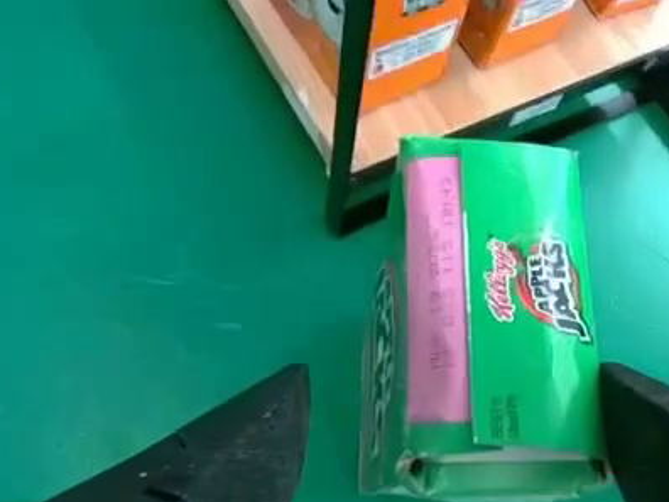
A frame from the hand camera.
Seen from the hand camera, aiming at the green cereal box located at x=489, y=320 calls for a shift up.
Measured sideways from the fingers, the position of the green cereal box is 0.003 metres to the right.
